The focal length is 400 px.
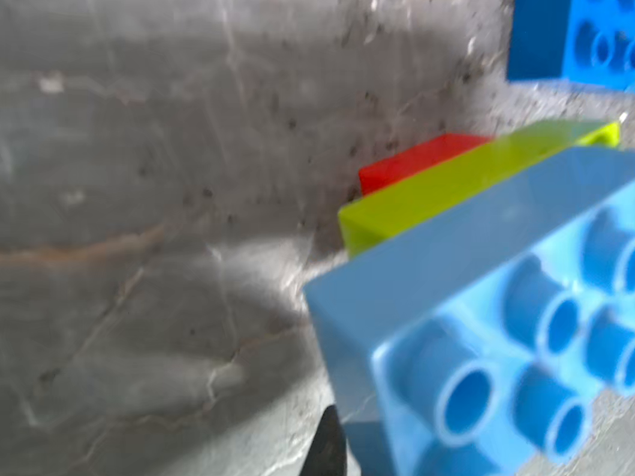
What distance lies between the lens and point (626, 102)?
14.4cm

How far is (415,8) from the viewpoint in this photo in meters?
0.098

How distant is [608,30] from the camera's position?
0.102m

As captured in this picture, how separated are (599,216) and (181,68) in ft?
0.258

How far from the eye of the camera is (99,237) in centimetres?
8.2

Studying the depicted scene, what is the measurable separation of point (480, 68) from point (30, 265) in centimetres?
11.6

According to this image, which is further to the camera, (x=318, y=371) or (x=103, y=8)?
(x=318, y=371)

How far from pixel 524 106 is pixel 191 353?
4.60 inches

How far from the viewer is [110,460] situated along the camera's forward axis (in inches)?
3.72

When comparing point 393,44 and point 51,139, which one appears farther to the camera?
point 393,44

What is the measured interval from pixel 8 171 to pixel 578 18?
5.16 inches

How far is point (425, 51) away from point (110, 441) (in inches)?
4.45

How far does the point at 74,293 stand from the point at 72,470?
3.6 cm

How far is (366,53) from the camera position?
9.5cm

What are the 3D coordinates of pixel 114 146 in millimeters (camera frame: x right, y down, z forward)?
(-38, -17, 79)

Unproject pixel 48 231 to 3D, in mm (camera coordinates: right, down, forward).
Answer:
(-49, -1, 79)

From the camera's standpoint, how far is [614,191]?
5.9cm

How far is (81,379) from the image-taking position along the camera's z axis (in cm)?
8.8

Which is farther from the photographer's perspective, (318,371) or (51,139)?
(318,371)

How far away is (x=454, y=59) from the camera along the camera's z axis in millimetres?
106

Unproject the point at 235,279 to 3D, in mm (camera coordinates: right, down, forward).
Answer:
(-18, 9, 96)
